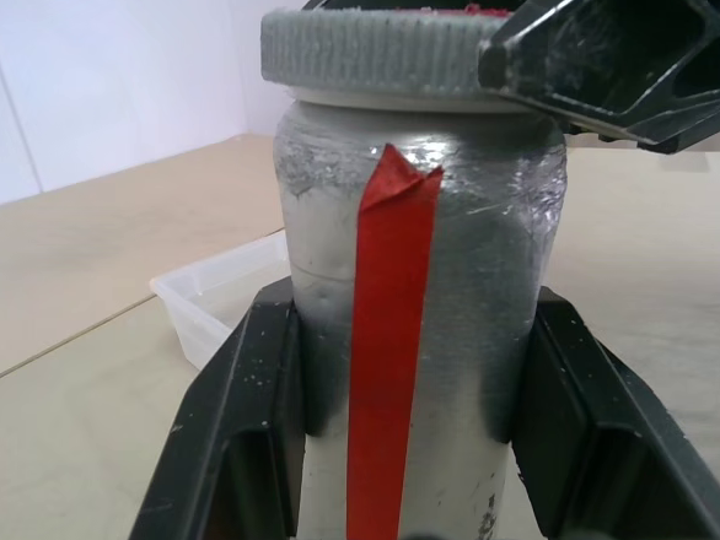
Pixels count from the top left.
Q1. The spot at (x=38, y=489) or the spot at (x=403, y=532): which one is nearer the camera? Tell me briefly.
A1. The spot at (x=403, y=532), it seems.

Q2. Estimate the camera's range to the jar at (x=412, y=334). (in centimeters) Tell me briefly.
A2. 6.5 cm from the camera.

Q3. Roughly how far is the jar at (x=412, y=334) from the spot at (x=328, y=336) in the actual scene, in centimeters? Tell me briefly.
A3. Just about 1.4 cm.

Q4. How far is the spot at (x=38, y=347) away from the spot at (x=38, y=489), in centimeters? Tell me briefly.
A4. Best guess: 11.8 cm.

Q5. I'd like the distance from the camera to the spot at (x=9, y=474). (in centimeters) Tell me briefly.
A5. Roughly 18.9 cm.

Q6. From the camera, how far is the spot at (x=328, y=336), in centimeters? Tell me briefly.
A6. It's roughly 7.2 cm from the lens.

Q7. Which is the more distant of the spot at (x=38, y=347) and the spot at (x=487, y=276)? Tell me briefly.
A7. the spot at (x=38, y=347)

